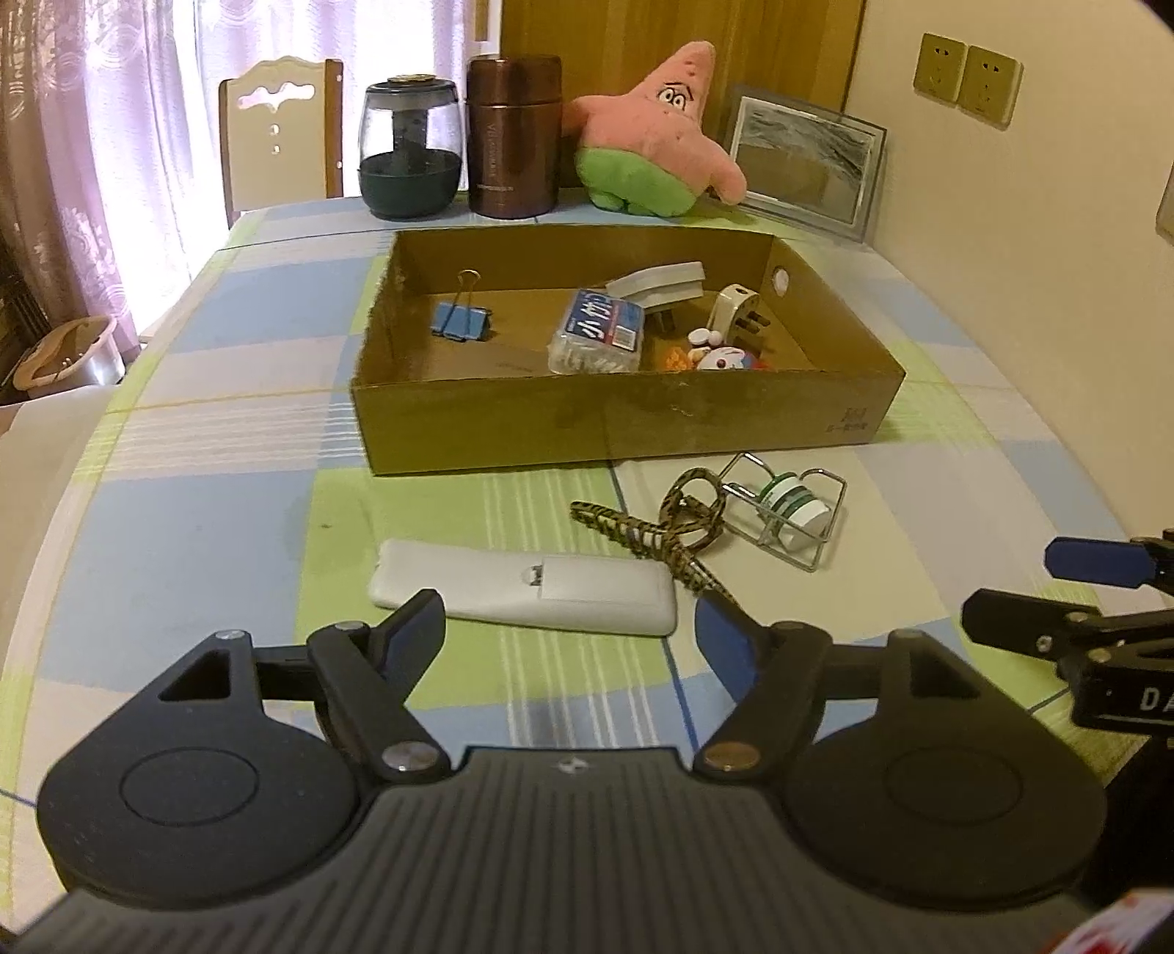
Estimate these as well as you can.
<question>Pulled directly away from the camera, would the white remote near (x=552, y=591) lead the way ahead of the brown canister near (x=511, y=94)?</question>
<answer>No</answer>
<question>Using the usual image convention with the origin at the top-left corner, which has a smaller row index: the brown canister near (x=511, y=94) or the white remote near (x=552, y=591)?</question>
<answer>The brown canister</answer>
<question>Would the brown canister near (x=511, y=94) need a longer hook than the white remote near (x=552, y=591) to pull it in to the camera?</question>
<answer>Yes</answer>
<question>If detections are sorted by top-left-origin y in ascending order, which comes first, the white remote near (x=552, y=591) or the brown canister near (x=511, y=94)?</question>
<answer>The brown canister</answer>
